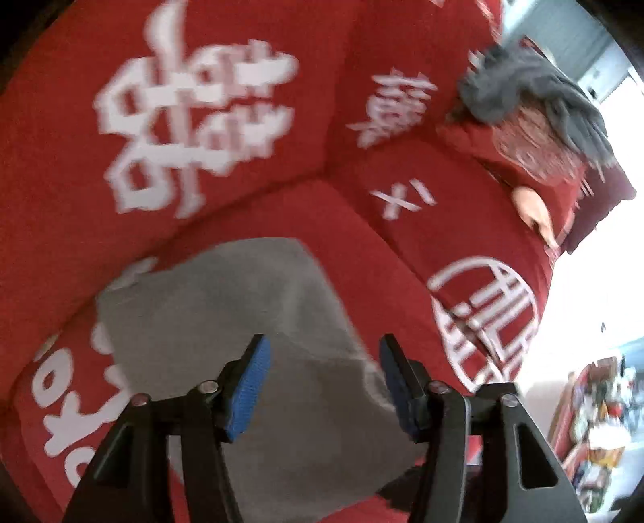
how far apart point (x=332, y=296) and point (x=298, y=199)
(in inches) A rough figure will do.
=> about 8in
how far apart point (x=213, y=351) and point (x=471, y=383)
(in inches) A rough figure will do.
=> about 14in
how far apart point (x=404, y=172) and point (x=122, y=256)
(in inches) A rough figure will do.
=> about 19in
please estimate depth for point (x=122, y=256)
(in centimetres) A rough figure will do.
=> about 24cm
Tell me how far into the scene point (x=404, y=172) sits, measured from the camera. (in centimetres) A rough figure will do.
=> about 43cm
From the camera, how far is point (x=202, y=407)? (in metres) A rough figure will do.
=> about 0.07m
